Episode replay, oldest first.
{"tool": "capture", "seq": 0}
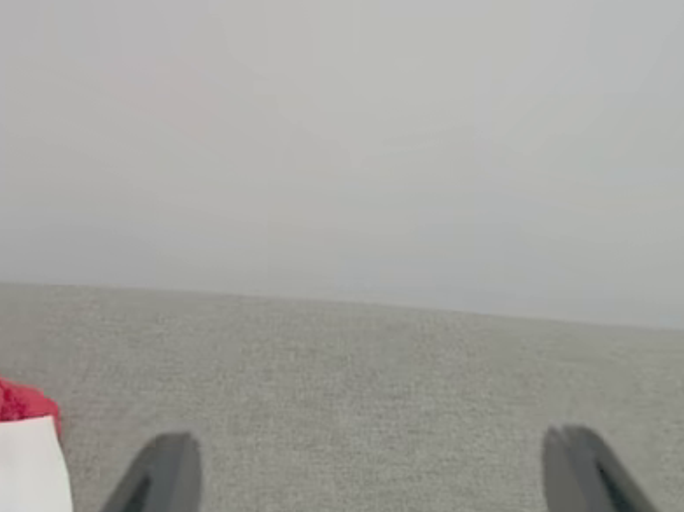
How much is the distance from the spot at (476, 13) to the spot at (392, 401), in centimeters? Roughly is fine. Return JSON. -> {"result_cm": 30}
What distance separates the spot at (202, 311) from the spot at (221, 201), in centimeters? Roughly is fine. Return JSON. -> {"result_cm": 18}
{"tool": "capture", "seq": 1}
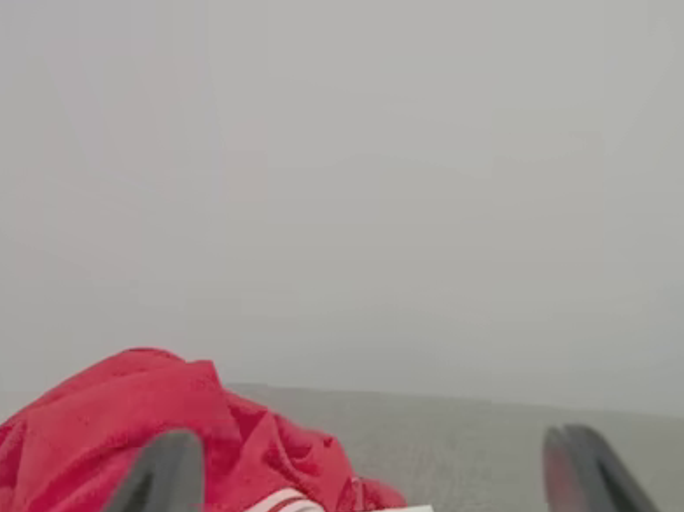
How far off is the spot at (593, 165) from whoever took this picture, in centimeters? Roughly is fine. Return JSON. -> {"result_cm": 59}
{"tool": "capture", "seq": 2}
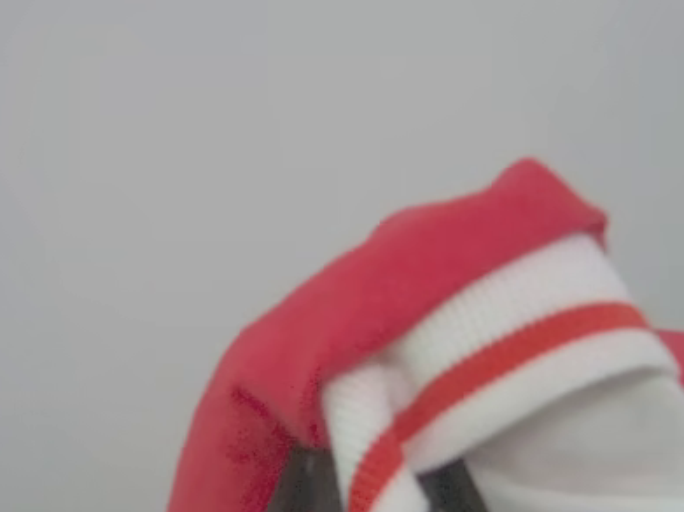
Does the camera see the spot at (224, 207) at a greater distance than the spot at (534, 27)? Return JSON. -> {"result": true}
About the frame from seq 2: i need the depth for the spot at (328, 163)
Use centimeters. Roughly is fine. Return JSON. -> {"result_cm": 45}
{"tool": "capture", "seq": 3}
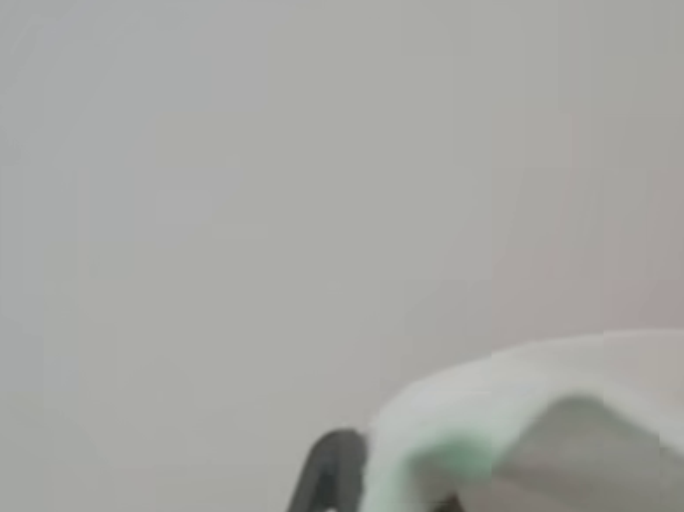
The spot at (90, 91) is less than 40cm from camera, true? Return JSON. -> {"result": true}
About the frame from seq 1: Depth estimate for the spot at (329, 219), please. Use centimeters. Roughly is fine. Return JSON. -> {"result_cm": 64}
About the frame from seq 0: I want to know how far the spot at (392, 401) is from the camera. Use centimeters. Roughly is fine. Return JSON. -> {"result_cm": 37}
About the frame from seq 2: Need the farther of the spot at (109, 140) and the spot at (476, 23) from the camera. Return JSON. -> {"result": "spot at (109, 140)"}
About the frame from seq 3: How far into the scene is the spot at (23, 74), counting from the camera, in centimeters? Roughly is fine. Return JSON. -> {"result_cm": 29}
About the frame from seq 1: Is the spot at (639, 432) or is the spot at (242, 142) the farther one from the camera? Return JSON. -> {"result": "spot at (242, 142)"}
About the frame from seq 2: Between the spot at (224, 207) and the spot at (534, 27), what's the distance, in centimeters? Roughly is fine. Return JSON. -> {"result_cm": 19}
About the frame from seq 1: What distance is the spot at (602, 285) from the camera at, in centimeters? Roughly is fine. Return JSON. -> {"result_cm": 62}
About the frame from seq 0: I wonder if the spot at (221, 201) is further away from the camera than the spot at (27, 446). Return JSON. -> {"result": true}
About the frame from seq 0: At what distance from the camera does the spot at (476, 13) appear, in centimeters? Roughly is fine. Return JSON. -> {"result_cm": 56}
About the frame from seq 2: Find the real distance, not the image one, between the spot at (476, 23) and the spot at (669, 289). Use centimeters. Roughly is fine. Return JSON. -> {"result_cm": 18}
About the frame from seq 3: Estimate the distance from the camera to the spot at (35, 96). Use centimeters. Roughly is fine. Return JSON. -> {"result_cm": 29}
